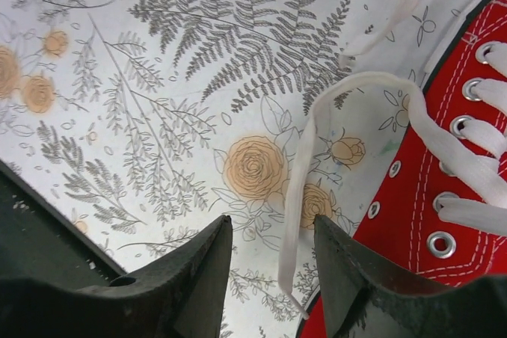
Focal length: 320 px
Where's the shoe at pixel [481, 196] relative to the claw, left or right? right
